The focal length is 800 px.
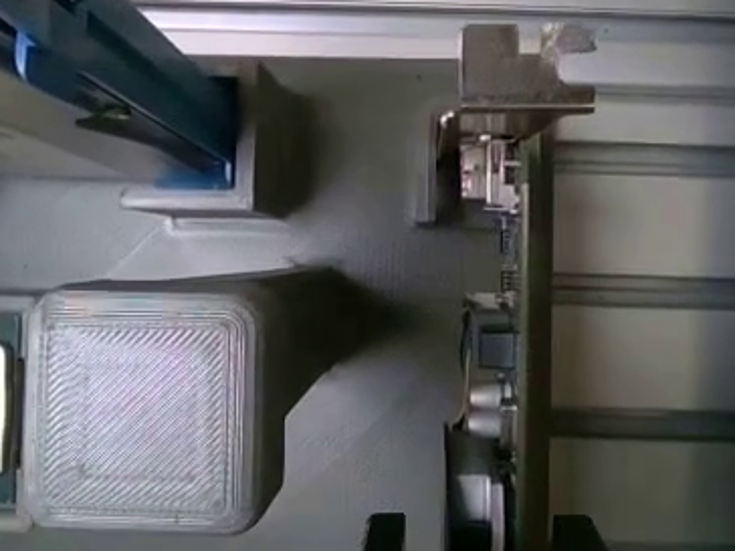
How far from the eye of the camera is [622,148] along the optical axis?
0.23 metres

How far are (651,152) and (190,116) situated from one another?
13.8 centimetres

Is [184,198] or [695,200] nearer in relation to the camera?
[184,198]

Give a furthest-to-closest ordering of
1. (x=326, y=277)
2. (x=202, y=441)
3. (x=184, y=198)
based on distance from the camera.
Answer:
(x=326, y=277) > (x=184, y=198) > (x=202, y=441)

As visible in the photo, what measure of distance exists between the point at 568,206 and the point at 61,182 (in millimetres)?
151

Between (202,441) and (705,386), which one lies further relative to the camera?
(705,386)

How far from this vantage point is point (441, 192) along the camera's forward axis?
19.7 centimetres

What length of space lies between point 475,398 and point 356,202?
0.09 meters

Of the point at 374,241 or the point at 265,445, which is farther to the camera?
the point at 374,241

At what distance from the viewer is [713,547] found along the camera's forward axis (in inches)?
9.18

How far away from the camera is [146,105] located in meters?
0.14

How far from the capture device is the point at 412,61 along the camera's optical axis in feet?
0.77

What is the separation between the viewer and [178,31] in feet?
0.80

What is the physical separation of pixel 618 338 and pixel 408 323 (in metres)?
0.06

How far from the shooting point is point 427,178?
0.19 metres

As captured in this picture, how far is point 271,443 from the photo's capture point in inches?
3.92

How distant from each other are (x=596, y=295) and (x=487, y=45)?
143 mm

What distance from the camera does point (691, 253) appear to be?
0.23 metres

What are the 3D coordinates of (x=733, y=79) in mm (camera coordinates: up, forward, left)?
(59, 230, -111)

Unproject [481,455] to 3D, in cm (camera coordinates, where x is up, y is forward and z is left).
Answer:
(-3.6, 16.2, -2.3)

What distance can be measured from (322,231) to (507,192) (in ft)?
0.30

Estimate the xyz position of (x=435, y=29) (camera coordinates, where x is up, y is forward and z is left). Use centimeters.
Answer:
(7.5, 23.7, -2.1)

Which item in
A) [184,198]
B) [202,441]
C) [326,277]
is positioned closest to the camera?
[202,441]
